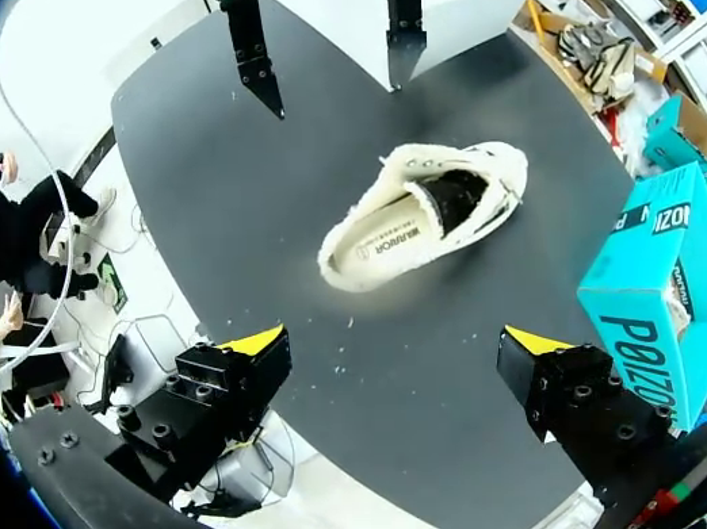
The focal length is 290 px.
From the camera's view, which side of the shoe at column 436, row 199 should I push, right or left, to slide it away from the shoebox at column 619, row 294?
Right

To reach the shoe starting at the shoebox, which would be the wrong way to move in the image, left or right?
Right

